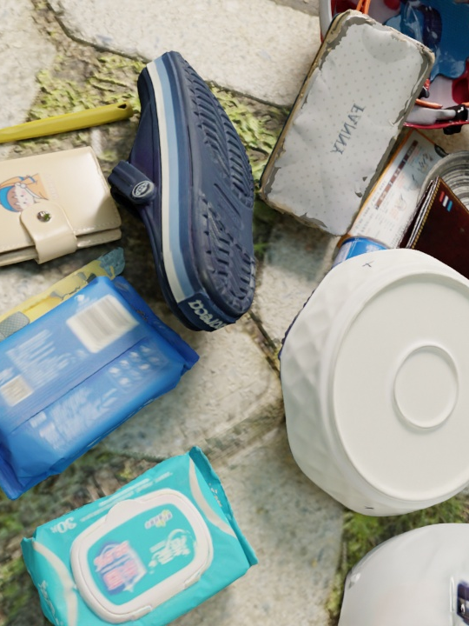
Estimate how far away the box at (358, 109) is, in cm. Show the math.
Edges: (390, 27), (298, 218)
True size ~ 17.4 cm
Size in pixels = sqrt((390 - 298)**2 + (218 - 27)**2) = 212 px
Focal length ~ 800 px
Depth = focal length * true size / size in pixels = 800 * 17.4 / 212 = 65.7 cm
